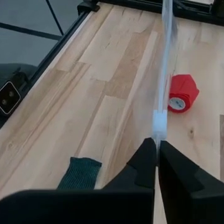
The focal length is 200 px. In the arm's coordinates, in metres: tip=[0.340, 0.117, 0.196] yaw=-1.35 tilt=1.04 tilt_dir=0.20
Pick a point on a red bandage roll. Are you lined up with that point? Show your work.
Red bandage roll: at (183, 93)
Where the gripper would land if it went straight down: (140, 223)
Gap right in the image ≈ 0.069 m
Gap up in the image ≈ 0.184 m
Image right, in the arm's axes = (cos(yaw), sin(yaw)) = (cos(-1.35), sin(-1.35)) = (0.219, -0.976)
Image up, in the arm's axes = (-sin(yaw), cos(yaw)) = (0.976, 0.219)
Move = gap right · image right + gap up · image up = 0.069 · (0.219, -0.976) + 0.184 · (0.976, 0.219) = (0.195, -0.027) m
Target = tip + move = (0.340, 0.117) + (0.195, -0.027) = (0.535, 0.090) m
Distance to move = √(0.195² + (-0.027)²) = 0.197 m
Lined up (within 0.02 m)? 0.197 ≥ 0.02, so no
